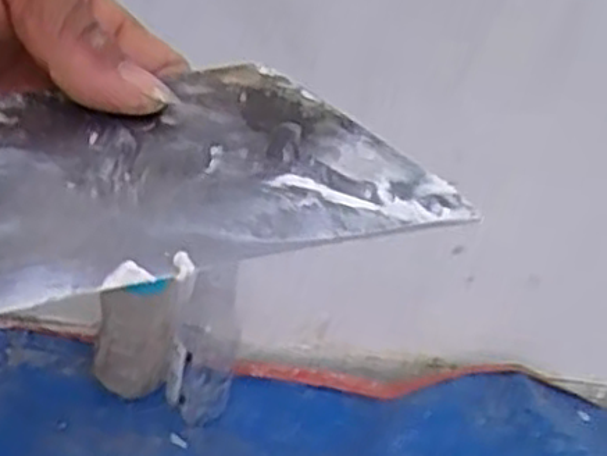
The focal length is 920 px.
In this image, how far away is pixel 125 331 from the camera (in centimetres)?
82.8

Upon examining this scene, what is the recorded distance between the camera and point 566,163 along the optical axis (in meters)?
0.995

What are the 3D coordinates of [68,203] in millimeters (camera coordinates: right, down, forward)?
(-58, -6, 223)

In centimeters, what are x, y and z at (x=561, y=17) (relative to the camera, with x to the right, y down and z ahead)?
(20.8, -17.3, 79.1)

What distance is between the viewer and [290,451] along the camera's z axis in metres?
0.831

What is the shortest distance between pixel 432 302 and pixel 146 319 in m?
0.405

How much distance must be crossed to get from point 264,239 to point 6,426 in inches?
26.24

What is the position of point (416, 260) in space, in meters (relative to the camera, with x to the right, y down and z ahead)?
(0.123, 0.036, 1.073)

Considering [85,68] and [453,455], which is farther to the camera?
[453,455]

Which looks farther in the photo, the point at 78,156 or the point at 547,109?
the point at 547,109

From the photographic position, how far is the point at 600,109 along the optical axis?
3.021ft

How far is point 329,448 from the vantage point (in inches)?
33.01

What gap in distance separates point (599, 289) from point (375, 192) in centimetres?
93.8

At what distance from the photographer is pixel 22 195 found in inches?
8.76

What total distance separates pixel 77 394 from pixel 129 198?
0.663m

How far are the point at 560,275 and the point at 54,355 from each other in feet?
1.944

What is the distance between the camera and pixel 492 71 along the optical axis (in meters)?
0.911

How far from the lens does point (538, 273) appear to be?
42.93 inches

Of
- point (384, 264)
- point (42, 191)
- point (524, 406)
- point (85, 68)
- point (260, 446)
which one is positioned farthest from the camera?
point (384, 264)

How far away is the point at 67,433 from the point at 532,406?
0.442 metres

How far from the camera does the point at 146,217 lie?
224 mm

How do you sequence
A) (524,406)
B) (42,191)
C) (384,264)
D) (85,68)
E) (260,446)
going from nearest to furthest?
1. (42,191)
2. (85,68)
3. (260,446)
4. (524,406)
5. (384,264)

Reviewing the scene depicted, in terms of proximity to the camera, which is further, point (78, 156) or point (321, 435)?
point (321, 435)
